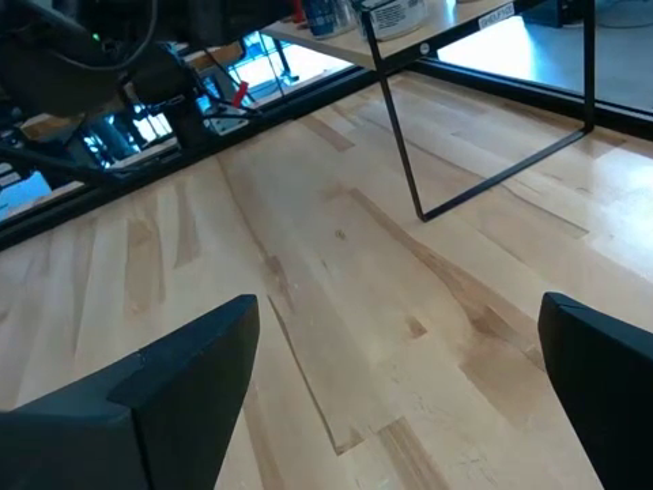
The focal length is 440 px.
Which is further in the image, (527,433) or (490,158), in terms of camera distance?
(490,158)

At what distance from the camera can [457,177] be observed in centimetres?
43.0

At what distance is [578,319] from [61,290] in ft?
1.85

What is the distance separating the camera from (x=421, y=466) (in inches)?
8.97

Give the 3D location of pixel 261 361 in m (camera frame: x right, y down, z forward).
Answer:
(-0.047, 0.085, 0.329)

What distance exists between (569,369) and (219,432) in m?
0.08

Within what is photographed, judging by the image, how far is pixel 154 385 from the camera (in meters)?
0.06

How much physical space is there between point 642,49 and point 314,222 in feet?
7.00

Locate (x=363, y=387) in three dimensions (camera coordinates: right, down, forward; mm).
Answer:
(24, 90, 279)

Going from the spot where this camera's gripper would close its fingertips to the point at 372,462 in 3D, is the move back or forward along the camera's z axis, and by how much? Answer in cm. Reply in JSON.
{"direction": "forward", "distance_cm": 13.2}

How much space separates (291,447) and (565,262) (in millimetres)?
221

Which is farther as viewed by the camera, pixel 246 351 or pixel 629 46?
pixel 629 46

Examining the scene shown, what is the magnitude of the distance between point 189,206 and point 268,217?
0.495 ft

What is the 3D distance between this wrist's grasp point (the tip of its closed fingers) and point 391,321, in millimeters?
211

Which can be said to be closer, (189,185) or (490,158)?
(490,158)

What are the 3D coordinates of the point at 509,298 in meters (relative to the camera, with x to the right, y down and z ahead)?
(0.126, 0.037, 0.292)

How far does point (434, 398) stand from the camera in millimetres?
255

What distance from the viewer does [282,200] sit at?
0.52 meters

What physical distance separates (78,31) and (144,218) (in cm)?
35.0

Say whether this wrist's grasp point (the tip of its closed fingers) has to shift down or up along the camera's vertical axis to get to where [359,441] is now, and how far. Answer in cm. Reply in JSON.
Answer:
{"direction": "down", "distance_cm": 9.4}

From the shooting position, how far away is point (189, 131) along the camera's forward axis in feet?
2.29

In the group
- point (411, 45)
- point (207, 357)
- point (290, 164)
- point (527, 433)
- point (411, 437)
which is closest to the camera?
point (207, 357)

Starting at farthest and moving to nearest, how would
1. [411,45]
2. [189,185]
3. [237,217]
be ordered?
[189,185], [237,217], [411,45]

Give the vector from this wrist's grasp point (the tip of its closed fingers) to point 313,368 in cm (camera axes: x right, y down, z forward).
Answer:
(-2.8, 6.6, 19.9)

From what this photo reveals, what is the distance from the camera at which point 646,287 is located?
0.26 m

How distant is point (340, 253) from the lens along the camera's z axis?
0.40 metres

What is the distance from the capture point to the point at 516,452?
21.6cm
